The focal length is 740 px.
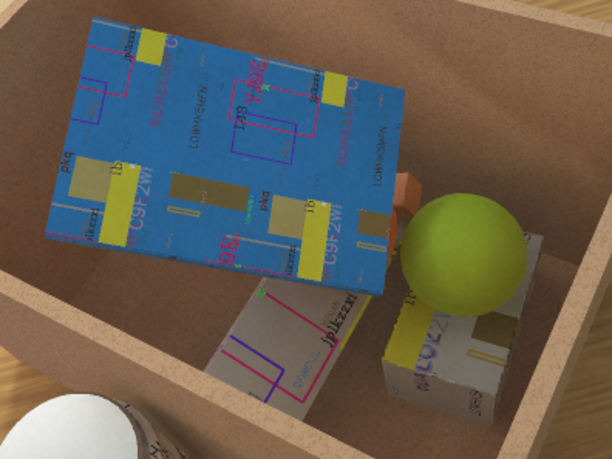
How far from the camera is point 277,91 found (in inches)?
16.40

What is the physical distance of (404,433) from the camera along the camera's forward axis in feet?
1.64

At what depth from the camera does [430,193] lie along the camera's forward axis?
1.870 ft

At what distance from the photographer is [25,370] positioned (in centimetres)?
57.8

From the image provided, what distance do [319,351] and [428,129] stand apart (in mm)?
169

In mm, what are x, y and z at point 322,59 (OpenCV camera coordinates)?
(11, -115, 506)

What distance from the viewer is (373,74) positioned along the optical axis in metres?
0.49

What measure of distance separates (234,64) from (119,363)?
0.577 ft

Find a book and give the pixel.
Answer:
(227, 161)

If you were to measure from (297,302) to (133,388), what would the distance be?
0.416 ft

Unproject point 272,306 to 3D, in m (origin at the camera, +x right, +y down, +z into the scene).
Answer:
(-0.021, 0.049, 0.468)

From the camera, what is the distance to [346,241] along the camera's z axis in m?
0.41

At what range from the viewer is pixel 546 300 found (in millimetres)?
535

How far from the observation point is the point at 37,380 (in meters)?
0.57
